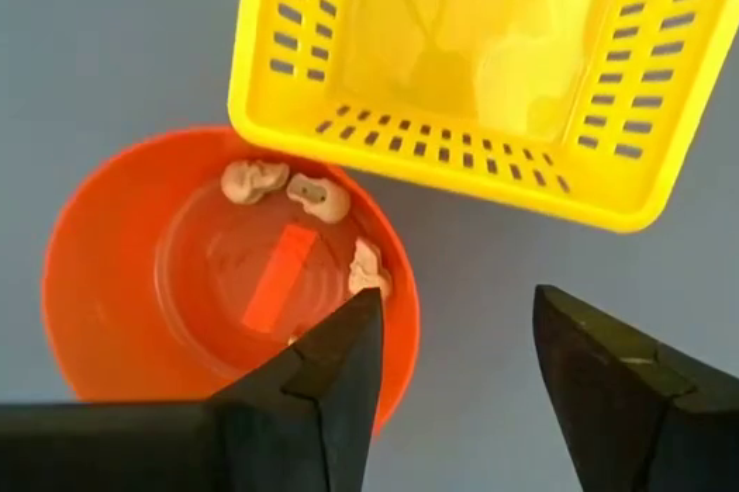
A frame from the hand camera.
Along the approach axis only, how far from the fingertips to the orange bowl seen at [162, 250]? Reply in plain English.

2.7 inches more.

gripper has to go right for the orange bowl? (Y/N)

N

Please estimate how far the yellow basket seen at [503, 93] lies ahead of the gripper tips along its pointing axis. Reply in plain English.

2.9 inches forward.

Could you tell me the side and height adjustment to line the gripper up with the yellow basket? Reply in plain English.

Approximately 0.9 inches to the right and 1.9 inches up.

